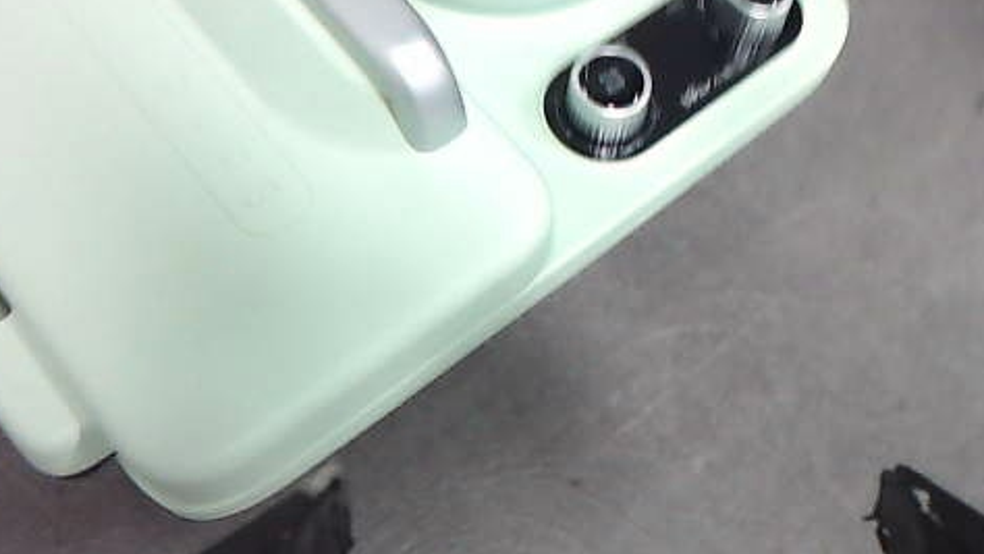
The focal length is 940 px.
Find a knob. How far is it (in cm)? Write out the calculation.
Pixel: (611, 81)
Opposite edges: (610, 46), (610, 146)
Span in pixels = 146 − 46 = 100 px
True span ≈ 3.9 cm
Distance from the camera = focal length × true span ÷ span in pixels = 940 × 3.9 ÷ 100 = 36.7 cm
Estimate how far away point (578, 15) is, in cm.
40.2
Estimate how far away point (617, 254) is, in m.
0.43
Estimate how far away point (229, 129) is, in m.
0.33
